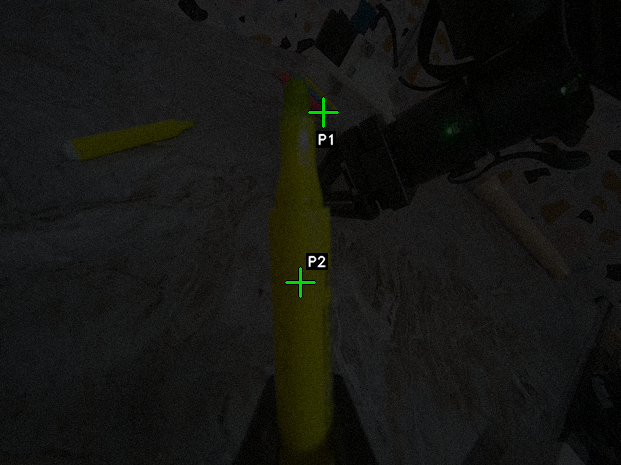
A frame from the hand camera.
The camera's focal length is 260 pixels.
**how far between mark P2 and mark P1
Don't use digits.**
Seventeen inches.

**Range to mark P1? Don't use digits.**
Eighteen inches.

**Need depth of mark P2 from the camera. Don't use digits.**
Two inches.

